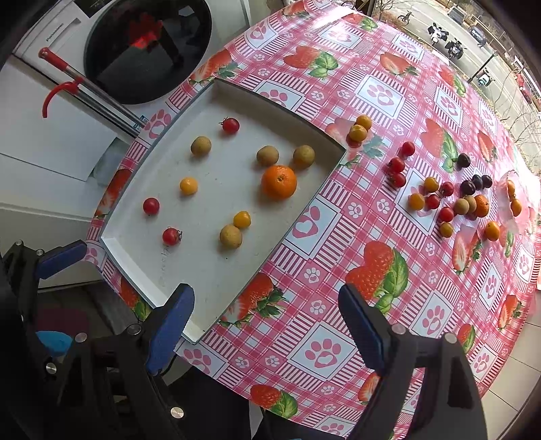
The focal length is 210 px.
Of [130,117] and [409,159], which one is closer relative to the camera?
[409,159]

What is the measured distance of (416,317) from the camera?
22.4 centimetres

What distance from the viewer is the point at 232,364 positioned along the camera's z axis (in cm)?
24.5

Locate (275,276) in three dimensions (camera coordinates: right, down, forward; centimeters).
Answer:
(1.2, 5.6, 24.9)

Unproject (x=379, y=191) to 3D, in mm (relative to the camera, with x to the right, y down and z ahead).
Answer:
(148, -51, 242)

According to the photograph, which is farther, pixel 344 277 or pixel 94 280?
pixel 94 280

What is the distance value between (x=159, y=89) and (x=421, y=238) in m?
0.978

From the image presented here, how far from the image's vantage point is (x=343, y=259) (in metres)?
0.242

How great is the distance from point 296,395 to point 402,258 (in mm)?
245

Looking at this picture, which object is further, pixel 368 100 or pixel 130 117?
pixel 130 117

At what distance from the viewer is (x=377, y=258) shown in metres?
0.237

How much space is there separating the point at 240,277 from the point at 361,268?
0.494 ft

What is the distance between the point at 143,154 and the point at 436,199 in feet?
1.407

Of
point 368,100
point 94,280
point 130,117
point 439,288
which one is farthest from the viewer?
point 94,280

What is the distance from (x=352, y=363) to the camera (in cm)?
22.9

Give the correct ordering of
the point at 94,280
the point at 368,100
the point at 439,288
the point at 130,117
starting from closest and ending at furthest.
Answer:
1. the point at 439,288
2. the point at 368,100
3. the point at 130,117
4. the point at 94,280

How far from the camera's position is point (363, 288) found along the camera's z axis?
23.7 centimetres

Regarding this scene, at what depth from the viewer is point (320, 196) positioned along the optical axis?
0.250 meters

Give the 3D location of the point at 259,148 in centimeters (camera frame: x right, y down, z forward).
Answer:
(-0.8, -10.6, 25.6)

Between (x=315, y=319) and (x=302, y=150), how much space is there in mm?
206

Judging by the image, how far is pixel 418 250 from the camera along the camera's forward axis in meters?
0.231

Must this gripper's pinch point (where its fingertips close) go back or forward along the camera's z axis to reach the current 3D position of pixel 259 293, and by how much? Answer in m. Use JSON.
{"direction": "forward", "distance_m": 0.120}

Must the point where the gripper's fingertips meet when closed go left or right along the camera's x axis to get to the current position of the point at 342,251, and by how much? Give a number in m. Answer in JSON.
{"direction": "right", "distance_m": 0.092}

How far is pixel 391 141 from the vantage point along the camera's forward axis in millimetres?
243

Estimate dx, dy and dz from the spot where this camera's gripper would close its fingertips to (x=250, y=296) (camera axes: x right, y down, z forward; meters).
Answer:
(-0.021, 0.045, 0.122)

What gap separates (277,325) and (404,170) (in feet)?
0.895

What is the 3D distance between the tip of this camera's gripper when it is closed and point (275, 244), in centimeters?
12.0
